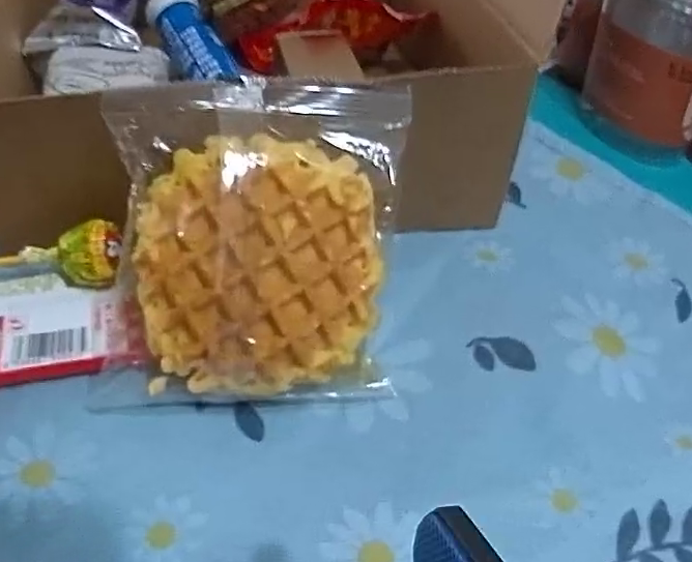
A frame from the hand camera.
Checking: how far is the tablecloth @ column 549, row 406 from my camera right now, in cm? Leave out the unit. 22.6
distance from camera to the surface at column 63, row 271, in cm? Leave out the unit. 24.2
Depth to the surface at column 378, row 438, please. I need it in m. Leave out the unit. 0.210
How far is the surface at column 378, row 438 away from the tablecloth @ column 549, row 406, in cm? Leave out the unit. 6.8
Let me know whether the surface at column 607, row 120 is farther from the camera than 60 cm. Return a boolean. false
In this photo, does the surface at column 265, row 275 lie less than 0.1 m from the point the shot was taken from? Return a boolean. false
